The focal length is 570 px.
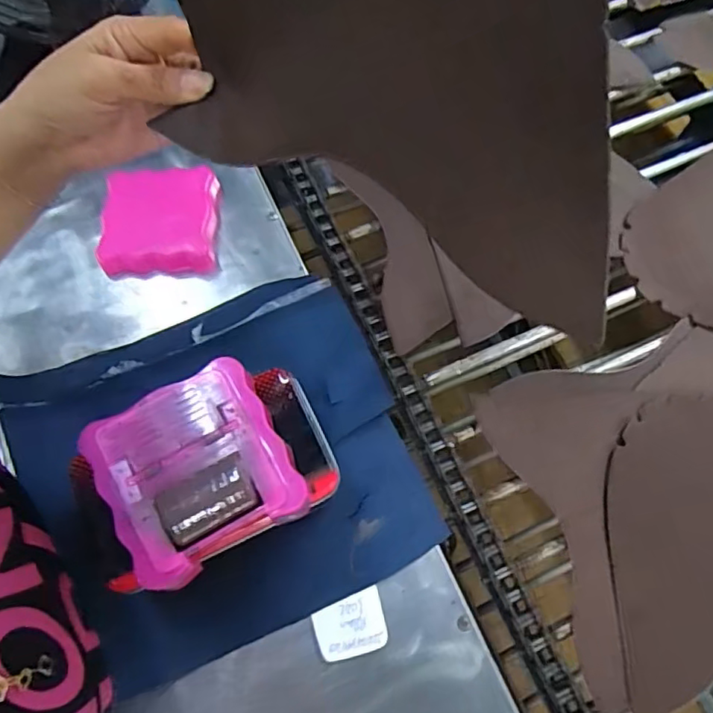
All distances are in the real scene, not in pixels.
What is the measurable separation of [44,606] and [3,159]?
0.249m

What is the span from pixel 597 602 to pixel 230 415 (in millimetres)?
333

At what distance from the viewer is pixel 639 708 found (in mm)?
426

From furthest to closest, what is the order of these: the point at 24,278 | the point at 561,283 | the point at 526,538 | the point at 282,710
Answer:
the point at 24,278 > the point at 526,538 > the point at 282,710 > the point at 561,283

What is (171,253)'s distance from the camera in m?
0.529

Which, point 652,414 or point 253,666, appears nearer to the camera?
point 253,666

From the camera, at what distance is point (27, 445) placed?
0.454 metres

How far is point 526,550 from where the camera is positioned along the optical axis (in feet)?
1.556

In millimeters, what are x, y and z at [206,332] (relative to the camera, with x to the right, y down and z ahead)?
(-131, -21, 502)

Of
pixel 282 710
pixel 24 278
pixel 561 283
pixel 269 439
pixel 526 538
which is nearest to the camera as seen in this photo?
pixel 561 283

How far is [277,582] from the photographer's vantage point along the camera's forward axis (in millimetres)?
438

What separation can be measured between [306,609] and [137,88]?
1.203 ft

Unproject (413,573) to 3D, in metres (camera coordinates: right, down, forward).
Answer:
(0.045, 0.170, 0.447)

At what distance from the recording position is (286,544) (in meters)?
0.448

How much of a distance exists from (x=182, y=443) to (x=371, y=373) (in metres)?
0.189

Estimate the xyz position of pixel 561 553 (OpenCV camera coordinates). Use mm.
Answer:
(169, 163, 473)

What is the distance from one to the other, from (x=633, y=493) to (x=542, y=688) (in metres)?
0.171

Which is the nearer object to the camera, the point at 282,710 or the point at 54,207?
the point at 282,710

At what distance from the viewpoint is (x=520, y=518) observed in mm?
482

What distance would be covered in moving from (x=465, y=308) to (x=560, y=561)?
0.232m

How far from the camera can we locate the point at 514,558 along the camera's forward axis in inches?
18.62

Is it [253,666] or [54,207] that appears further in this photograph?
[54,207]

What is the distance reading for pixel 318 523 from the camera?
454mm
